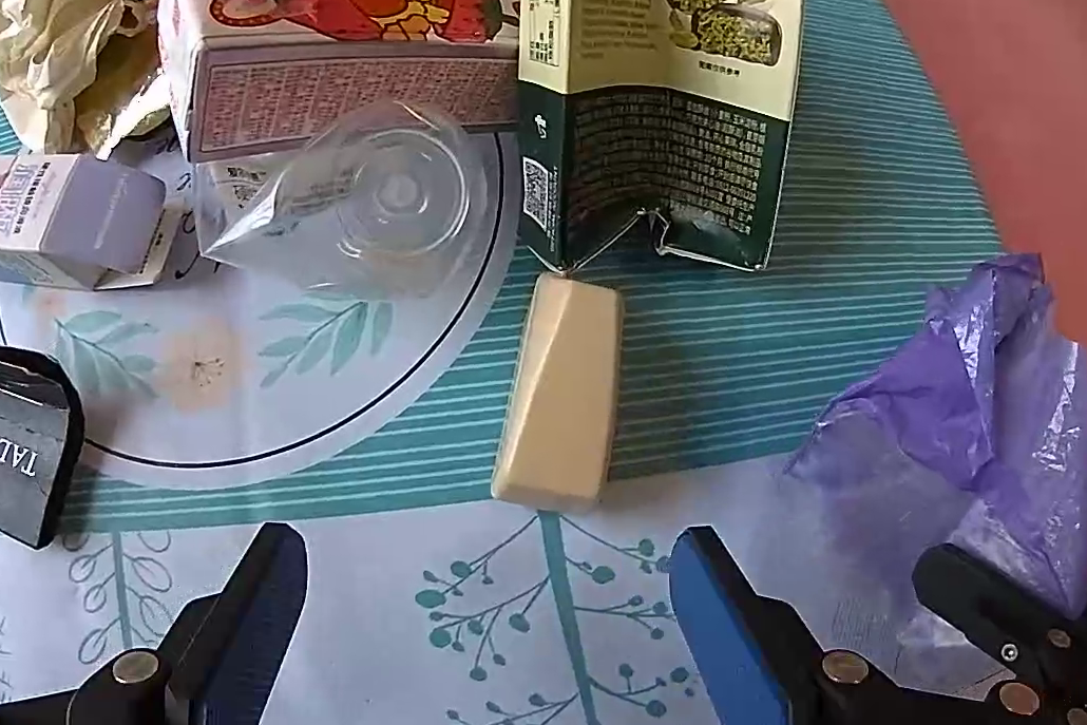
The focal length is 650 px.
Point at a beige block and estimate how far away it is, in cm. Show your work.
Position in the image: (560, 393)
Edges: (543, 509), (590, 283)
Size in pixels = √((590 - 543)² + (509 - 283)²) = 231 px
Physical size ≈ 5.4 cm
Depth = focal length · physical size / size in pixels = 650 · 5.4 / 231 = 15.2 cm
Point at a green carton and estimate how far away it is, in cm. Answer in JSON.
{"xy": [659, 108], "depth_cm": 16.8}
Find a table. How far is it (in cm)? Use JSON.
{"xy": [353, 709], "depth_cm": 16.0}
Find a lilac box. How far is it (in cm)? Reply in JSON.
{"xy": [36, 218], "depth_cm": 15.6}
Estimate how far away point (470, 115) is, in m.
0.168
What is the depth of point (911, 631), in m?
0.173
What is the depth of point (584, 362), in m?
0.147
